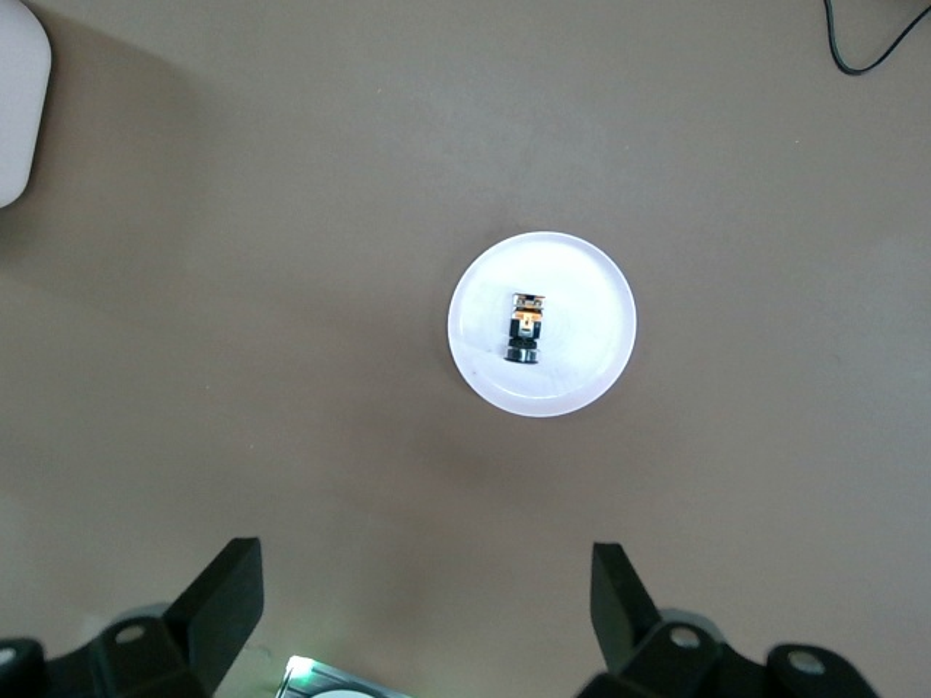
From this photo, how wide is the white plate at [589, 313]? 186 mm, roughly.
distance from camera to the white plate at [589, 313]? Roughly 568 mm.
